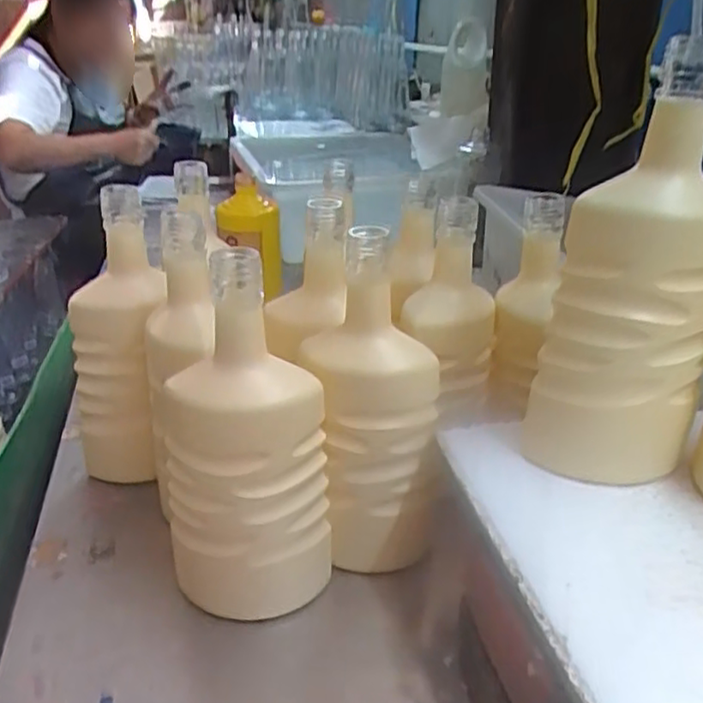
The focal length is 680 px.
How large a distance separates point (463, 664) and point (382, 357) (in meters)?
0.21

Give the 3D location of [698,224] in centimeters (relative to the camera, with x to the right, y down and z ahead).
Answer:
(18.1, -6.6, 35.6)

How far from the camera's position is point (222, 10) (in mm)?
1507

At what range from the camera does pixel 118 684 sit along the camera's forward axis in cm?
42.9

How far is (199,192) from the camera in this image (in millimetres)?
615

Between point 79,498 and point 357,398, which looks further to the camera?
point 79,498

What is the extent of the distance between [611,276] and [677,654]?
0.19 meters

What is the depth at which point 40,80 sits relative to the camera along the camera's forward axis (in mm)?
1257

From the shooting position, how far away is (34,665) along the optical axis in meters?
0.44

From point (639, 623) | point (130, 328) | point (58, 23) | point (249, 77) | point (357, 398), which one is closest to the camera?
point (639, 623)

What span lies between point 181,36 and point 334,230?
1.47m

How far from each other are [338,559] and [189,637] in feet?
0.40

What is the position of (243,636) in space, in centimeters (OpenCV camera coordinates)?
(-7.4, 19.5, 46.6)

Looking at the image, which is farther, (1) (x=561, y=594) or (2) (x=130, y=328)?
(2) (x=130, y=328)

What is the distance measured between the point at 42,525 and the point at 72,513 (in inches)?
0.98

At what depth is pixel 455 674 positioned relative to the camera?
0.45m

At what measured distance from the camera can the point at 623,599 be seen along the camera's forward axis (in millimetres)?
343

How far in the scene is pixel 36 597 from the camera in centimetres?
48.9

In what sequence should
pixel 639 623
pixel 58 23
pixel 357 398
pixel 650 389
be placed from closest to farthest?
pixel 639 623, pixel 650 389, pixel 357 398, pixel 58 23

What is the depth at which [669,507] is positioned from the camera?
41.2 centimetres

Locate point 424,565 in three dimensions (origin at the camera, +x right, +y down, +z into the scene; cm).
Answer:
(5.7, 16.5, 52.8)

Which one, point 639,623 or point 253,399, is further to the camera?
point 253,399

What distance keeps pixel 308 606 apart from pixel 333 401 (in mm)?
154
